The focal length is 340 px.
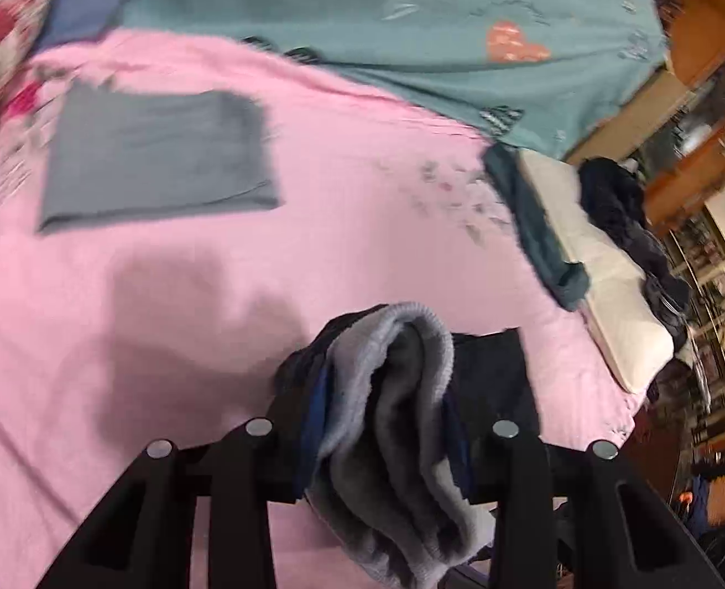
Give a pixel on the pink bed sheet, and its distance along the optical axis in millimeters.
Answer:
[131, 342], 217 millimeters

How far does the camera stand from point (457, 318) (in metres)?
0.42

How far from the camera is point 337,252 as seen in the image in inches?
14.42

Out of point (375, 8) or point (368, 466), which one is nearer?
point (368, 466)

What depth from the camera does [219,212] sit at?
303 mm

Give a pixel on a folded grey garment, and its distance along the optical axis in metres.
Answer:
(160, 157), 0.258 metres

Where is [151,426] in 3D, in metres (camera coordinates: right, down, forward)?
(-0.153, 0.097, 0.199)

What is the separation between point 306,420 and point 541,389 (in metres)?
0.47

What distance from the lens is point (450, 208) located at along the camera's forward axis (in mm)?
528

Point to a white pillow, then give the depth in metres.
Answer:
[600,280], 0.676 metres

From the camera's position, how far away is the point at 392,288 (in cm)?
38.6

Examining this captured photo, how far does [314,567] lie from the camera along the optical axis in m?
0.20

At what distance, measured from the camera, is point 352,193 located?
417mm

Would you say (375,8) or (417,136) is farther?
(417,136)

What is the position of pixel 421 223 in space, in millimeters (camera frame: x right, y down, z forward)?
(83, -100, 468)

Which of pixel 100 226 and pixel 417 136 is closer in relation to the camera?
pixel 100 226

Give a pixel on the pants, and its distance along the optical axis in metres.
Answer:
(397, 423), 0.109 metres

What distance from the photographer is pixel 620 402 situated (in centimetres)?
53.5

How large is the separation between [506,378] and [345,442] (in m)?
0.34

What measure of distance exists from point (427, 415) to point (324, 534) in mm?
201

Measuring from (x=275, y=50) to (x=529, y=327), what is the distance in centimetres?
59.8
